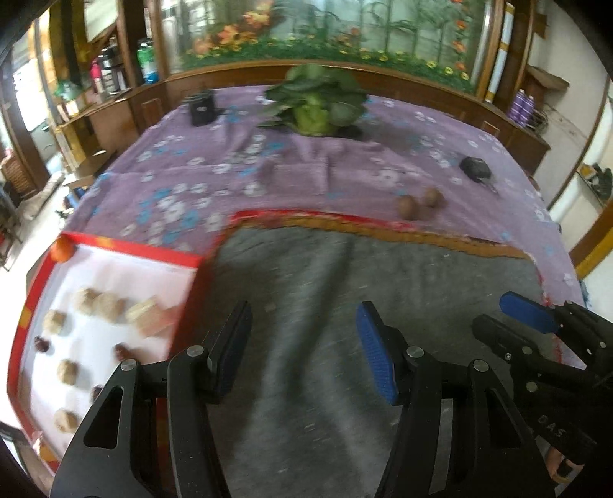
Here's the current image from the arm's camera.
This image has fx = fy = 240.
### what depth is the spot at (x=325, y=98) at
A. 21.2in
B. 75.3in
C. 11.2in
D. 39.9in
C. 11.2in

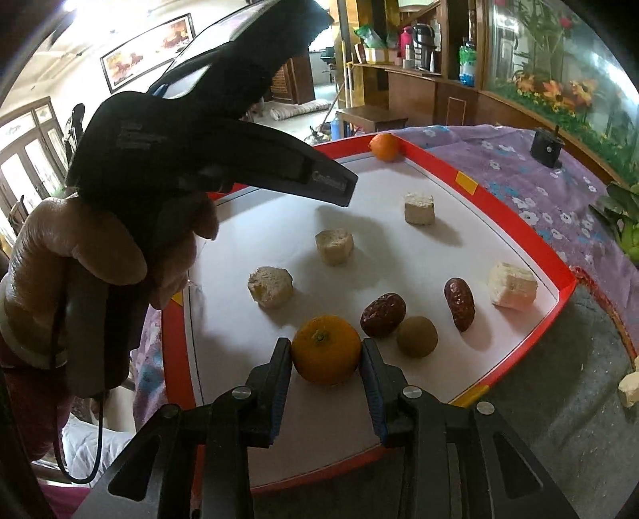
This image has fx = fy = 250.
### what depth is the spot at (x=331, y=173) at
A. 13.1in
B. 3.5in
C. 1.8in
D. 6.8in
B. 3.5in

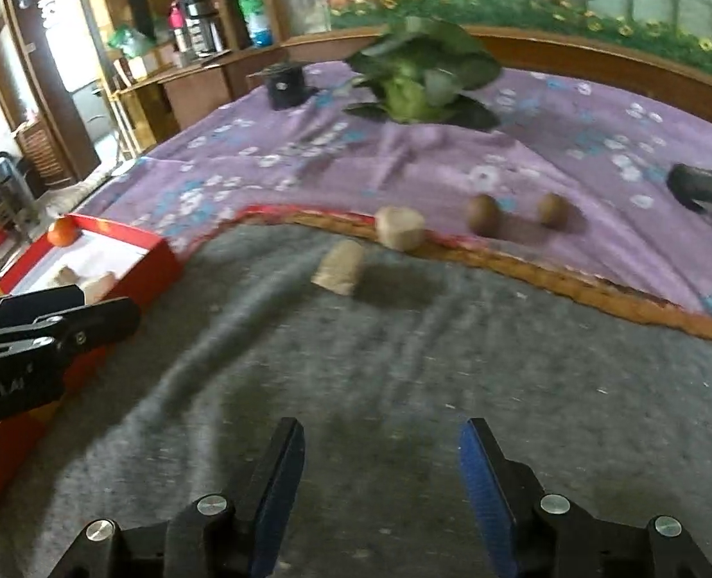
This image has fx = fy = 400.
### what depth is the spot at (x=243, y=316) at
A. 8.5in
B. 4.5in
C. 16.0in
A. 8.5in

